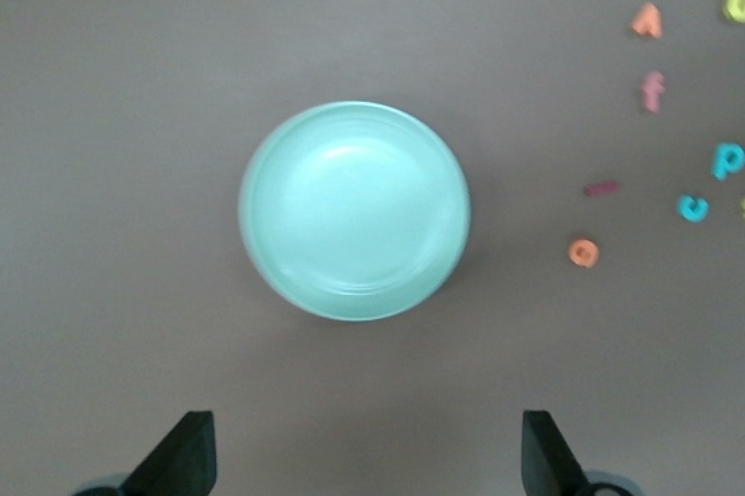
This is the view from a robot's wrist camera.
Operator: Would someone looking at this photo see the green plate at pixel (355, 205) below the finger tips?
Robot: No.
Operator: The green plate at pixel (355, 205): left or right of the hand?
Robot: Going by the photo, left.
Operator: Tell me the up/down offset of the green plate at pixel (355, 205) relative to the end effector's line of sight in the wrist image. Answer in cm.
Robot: Go 5.3 centimetres up.
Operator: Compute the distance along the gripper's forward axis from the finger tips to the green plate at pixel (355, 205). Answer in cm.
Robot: Around 31.8 centimetres to go.
